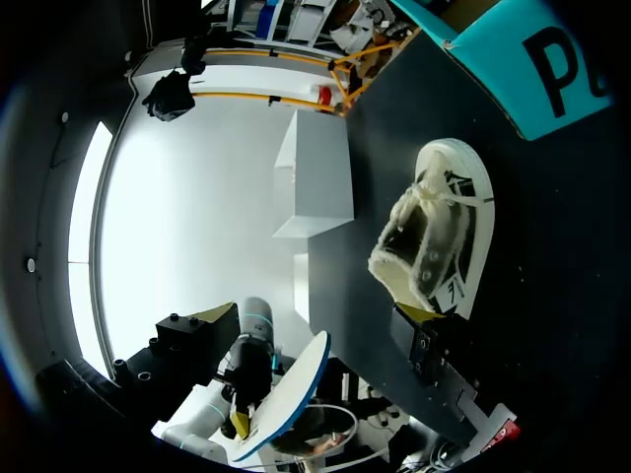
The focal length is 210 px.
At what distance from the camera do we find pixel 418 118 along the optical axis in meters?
0.267

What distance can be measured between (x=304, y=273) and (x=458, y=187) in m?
1.372

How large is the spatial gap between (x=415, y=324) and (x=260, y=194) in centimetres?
167.4

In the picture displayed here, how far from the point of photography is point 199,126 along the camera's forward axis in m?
1.500

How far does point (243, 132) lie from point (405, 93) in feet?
5.615

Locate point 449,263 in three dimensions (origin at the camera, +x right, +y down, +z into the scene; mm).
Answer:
(127, 28, 170)

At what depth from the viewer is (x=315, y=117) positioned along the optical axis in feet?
1.587

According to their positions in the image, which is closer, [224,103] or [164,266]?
[164,266]

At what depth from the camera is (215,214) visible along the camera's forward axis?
59.11 inches

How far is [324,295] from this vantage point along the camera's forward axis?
2.115ft

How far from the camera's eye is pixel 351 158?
490 millimetres

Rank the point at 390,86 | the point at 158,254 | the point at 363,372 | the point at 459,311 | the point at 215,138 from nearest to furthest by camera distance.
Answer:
the point at 459,311, the point at 390,86, the point at 363,372, the point at 158,254, the point at 215,138

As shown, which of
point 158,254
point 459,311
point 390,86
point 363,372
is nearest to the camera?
point 459,311

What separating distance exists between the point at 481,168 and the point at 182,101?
1.523 meters

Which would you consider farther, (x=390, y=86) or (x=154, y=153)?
(x=154, y=153)

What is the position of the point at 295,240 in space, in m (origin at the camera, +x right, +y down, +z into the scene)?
(-0.177, 0.055, 1.693)

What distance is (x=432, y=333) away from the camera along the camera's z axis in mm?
67

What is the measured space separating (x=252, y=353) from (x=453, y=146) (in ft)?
1.369

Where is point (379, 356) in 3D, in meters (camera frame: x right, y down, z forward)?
(0.123, 0.243, 0.349)

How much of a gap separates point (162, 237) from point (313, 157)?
152.3 centimetres

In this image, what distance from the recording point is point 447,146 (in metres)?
0.174

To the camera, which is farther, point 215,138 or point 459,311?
point 215,138

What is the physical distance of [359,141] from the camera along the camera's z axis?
0.451 metres
